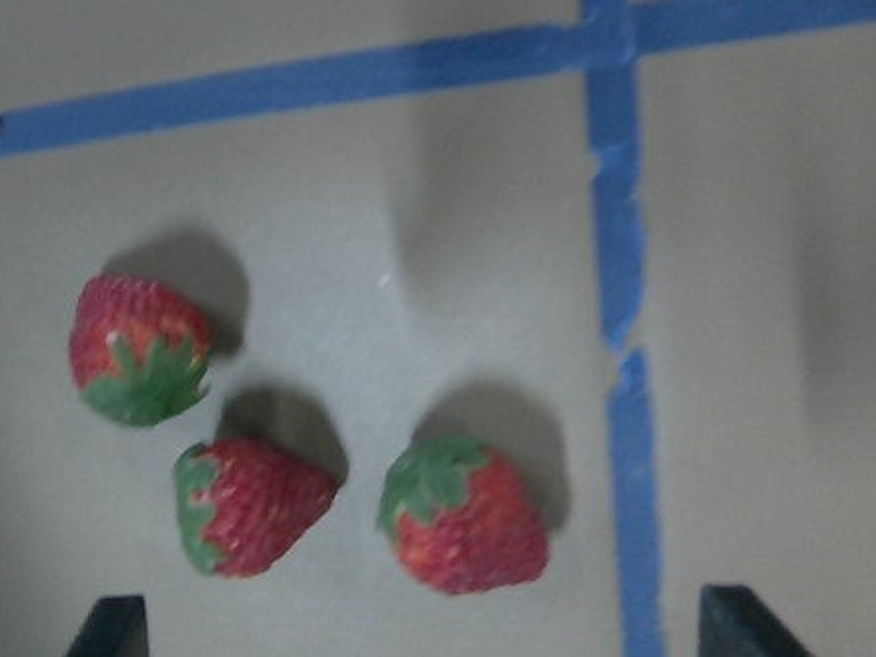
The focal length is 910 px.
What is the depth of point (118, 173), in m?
0.21
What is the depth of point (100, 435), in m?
0.23
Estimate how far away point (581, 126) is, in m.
0.18
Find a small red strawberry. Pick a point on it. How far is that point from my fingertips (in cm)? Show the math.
Where the fingertips would meet: pixel (417, 613), depth ≈ 16.0 cm
Small red strawberry: pixel (139, 343), depth ≈ 19.1 cm
Ahead = object depth − fingertip depth = 19.1 − 16.0 = 3.1 cm
Right of the fingertips ≈ -5.6 cm
Down from the fingertips ≈ -4.6 cm
Straight-line distance = √(ahead² + right² + down²) = √(3.1² + (-5.6)² + (-4.6)²) = 7.9 cm
